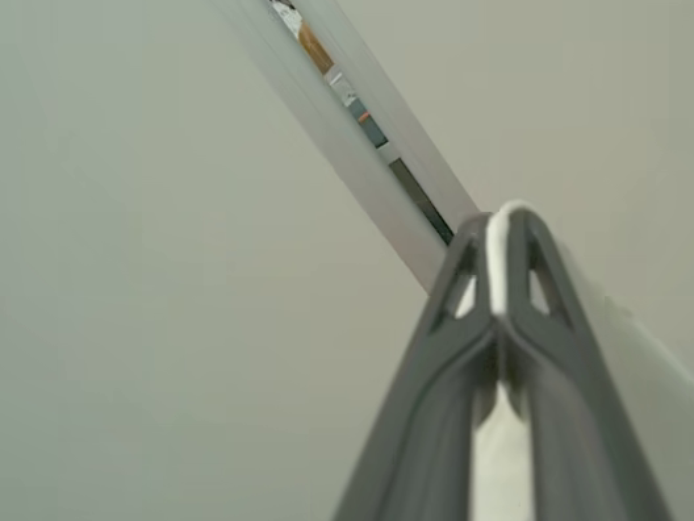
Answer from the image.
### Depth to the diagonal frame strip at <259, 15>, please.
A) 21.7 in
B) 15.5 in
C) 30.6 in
A) 21.7 in

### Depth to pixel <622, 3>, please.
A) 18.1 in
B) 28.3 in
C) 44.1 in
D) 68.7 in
A) 18.1 in

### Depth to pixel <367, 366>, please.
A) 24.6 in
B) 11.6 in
A) 24.6 in

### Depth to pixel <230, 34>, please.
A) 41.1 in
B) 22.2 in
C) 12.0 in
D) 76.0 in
B) 22.2 in

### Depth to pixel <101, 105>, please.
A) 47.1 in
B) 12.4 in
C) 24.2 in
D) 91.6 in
C) 24.2 in

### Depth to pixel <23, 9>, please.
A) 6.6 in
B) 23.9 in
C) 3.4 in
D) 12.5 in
B) 23.9 in

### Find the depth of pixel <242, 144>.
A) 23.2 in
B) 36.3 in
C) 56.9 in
A) 23.2 in

